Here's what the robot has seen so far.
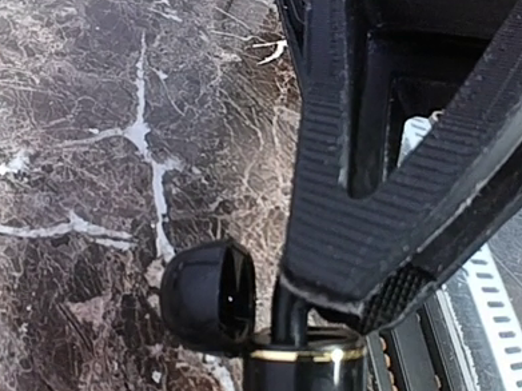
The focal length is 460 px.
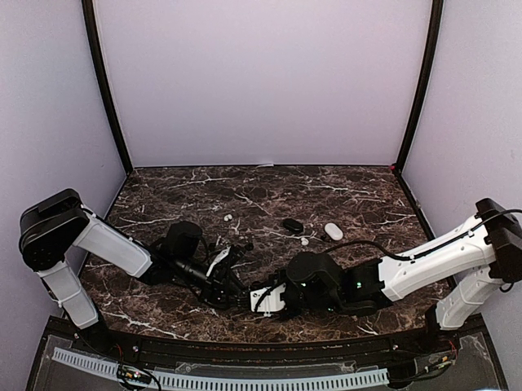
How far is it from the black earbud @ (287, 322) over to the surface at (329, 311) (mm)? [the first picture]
9mm
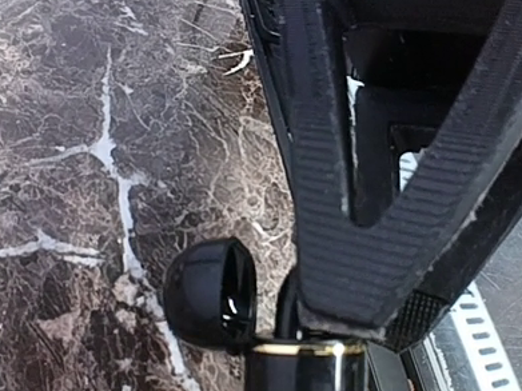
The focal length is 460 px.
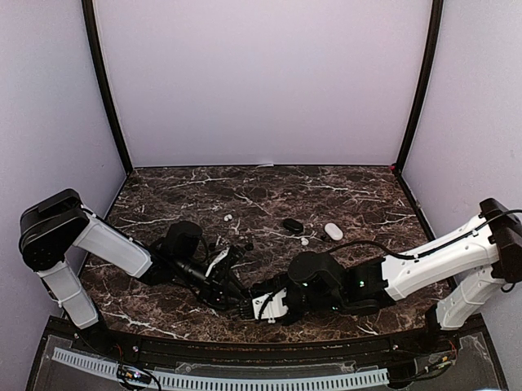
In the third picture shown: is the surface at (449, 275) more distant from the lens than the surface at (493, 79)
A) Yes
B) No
A) Yes
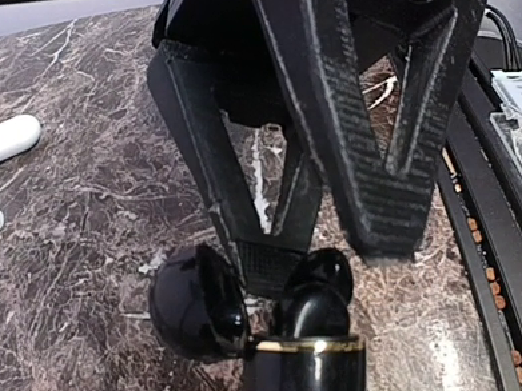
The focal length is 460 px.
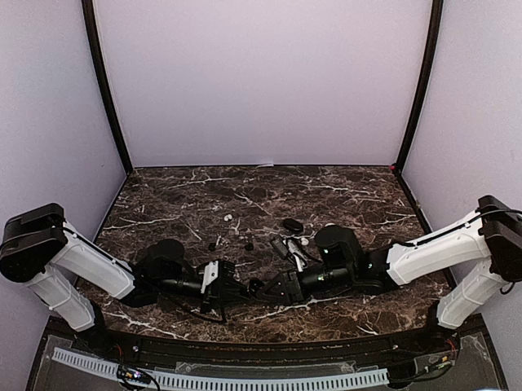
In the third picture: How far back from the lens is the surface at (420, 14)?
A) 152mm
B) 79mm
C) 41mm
B) 79mm
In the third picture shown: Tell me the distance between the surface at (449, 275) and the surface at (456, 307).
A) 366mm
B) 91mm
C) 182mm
C) 182mm
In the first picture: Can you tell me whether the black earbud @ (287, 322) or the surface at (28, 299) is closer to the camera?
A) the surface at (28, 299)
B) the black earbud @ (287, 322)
B) the black earbud @ (287, 322)
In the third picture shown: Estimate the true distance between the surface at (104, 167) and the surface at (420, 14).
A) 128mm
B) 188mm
B) 188mm
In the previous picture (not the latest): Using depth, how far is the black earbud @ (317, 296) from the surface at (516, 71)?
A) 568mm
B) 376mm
B) 376mm
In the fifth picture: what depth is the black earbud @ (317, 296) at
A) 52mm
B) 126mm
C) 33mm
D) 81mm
D) 81mm
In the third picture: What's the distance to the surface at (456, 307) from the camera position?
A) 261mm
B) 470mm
A) 261mm
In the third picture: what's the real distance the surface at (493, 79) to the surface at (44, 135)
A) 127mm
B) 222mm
B) 222mm
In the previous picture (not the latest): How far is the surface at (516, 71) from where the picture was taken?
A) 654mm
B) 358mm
B) 358mm
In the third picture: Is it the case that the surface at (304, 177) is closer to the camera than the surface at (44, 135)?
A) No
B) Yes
B) Yes
